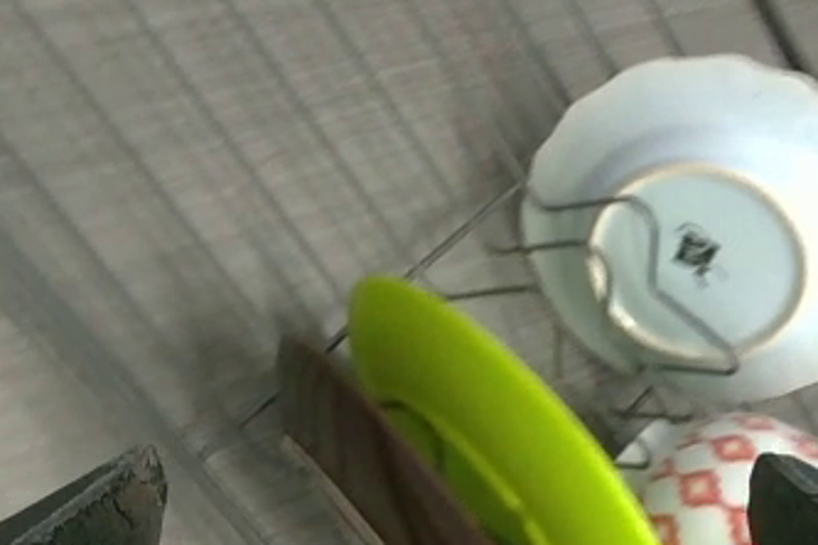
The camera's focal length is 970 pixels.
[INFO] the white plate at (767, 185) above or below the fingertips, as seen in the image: above
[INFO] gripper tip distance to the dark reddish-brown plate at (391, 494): 10.6 cm
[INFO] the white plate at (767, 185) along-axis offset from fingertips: 17.6 cm
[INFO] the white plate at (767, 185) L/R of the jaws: right
